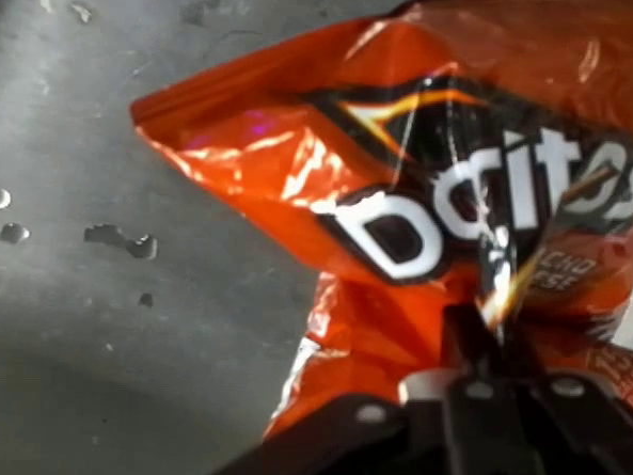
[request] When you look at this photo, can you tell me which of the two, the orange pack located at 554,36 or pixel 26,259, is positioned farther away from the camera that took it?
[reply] It's pixel 26,259.
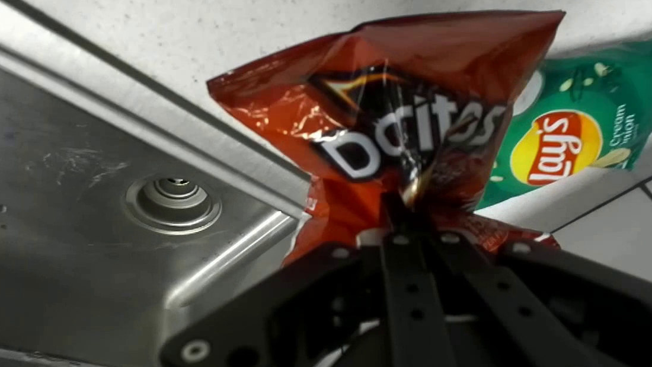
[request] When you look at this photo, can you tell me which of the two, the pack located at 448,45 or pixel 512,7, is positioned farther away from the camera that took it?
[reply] It's pixel 512,7.
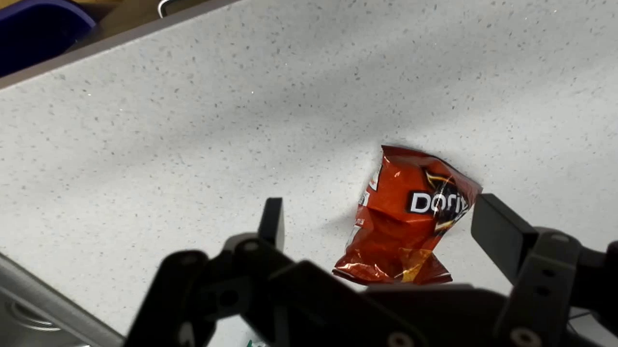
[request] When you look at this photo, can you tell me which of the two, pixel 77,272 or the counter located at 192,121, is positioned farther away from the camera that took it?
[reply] It's pixel 77,272.
